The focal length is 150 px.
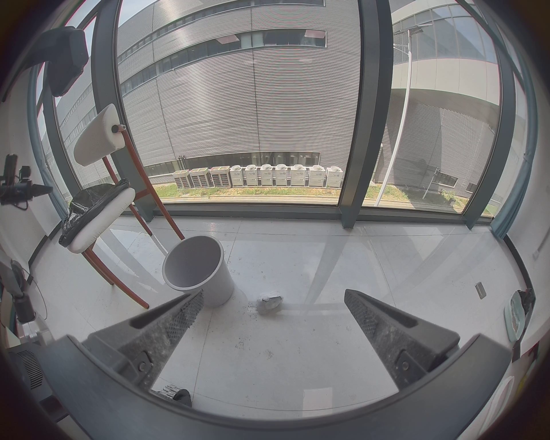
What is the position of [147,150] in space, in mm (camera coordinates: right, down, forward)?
(-881, -490, 783)

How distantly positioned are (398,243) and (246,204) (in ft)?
3.362

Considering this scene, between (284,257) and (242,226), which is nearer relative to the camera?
(284,257)

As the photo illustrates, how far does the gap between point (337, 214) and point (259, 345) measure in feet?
2.687

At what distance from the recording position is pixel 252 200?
1.002 meters

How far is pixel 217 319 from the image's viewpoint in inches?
20.36

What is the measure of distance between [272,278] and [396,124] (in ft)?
3.456

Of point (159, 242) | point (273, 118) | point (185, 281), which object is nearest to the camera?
point (185, 281)

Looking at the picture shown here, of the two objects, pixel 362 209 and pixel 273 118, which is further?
pixel 362 209

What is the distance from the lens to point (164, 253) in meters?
0.766

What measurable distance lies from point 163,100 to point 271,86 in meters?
0.630

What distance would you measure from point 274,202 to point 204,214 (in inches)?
19.83

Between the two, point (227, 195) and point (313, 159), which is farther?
point (227, 195)

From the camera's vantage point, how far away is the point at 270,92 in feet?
1.927

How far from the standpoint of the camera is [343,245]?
0.786 metres

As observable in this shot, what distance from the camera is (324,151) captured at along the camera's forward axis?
2.489 ft

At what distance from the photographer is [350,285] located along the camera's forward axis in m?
0.608

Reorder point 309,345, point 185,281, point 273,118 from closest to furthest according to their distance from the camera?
1. point 309,345
2. point 185,281
3. point 273,118

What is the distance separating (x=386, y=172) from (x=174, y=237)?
1.431 m

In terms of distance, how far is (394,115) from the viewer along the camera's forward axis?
0.561 meters

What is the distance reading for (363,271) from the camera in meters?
0.650

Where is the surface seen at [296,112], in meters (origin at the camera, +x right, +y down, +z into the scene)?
(0.112, -0.540, 0.643)

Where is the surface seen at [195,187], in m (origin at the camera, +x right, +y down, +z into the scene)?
(-0.555, -0.234, 0.959)
